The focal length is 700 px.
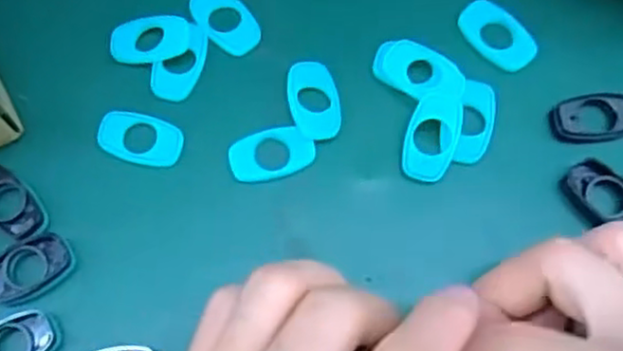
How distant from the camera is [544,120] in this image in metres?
0.280

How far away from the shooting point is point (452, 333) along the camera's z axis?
0.204 meters

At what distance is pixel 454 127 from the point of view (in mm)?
263

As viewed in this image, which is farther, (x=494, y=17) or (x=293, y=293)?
(x=494, y=17)

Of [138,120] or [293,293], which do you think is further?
[138,120]

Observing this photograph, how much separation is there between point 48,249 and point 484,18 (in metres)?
0.192

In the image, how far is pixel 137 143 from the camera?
26.4 centimetres

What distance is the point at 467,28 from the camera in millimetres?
288

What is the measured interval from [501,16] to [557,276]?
115 mm

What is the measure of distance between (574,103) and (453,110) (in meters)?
0.049

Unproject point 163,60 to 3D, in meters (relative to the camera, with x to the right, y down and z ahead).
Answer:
(-0.059, -0.046, 0.274)

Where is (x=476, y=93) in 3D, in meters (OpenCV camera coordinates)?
(0.063, -0.032, 0.277)

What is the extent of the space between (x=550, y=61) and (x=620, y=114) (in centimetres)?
3.4

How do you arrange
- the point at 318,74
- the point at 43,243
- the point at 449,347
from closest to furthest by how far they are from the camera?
the point at 449,347 → the point at 43,243 → the point at 318,74

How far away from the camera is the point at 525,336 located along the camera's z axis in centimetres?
20.9

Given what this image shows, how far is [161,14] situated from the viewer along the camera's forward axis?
0.282m

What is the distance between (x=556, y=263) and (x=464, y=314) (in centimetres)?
3.6

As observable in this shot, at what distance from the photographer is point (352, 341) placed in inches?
8.03

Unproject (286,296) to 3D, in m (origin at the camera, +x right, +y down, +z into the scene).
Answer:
(-0.007, 0.036, 0.207)

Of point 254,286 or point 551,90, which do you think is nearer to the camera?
point 254,286

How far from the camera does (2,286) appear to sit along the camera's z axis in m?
0.241

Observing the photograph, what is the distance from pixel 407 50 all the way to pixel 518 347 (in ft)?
0.403

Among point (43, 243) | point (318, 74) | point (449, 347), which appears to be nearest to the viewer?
point (449, 347)
